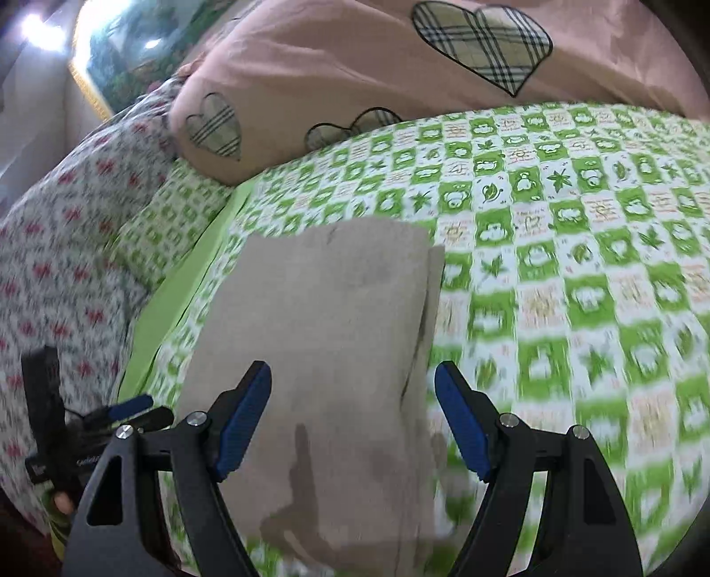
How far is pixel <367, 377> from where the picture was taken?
roughly 153 millimeters
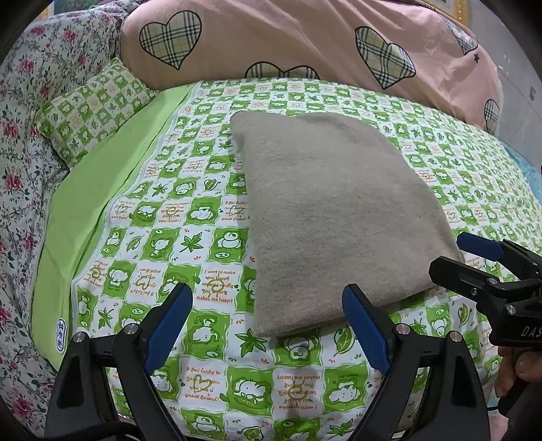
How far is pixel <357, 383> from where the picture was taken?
roughly 131 millimeters
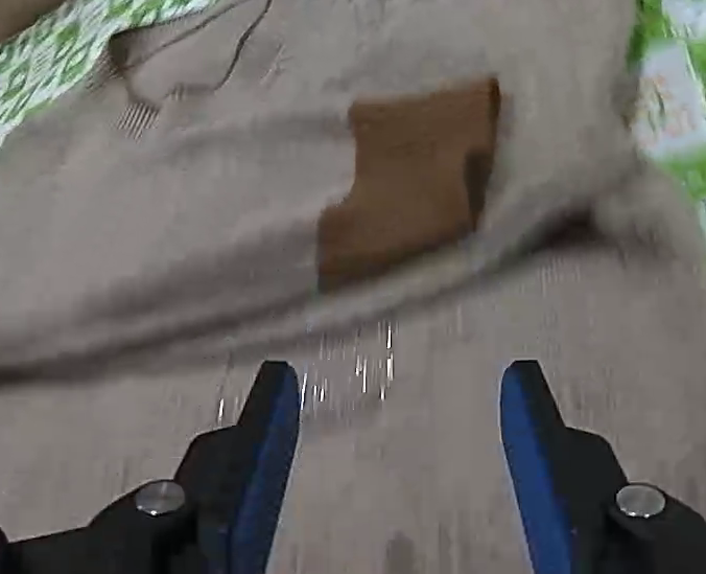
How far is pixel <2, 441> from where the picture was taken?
roughly 306 millimeters
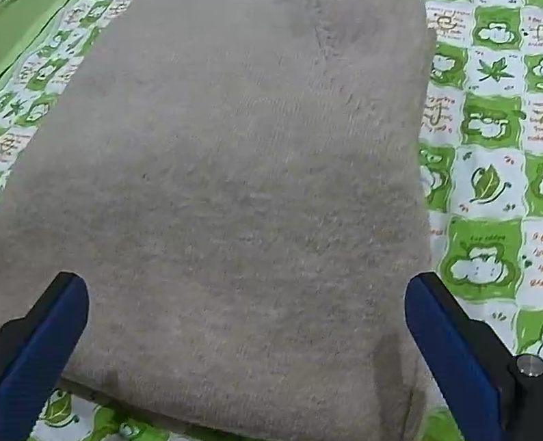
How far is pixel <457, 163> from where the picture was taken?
roughly 222 millimeters
